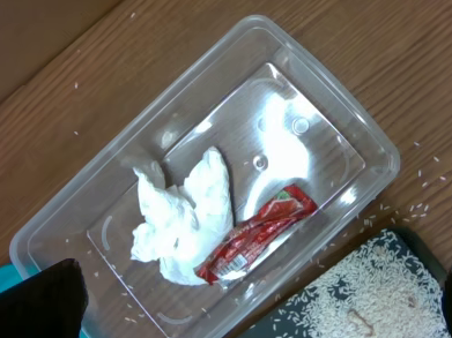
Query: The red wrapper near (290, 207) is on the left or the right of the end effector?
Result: right
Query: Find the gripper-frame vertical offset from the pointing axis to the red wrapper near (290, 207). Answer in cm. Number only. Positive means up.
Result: -15.0
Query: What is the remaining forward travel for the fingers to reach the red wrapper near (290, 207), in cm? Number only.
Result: 25.4
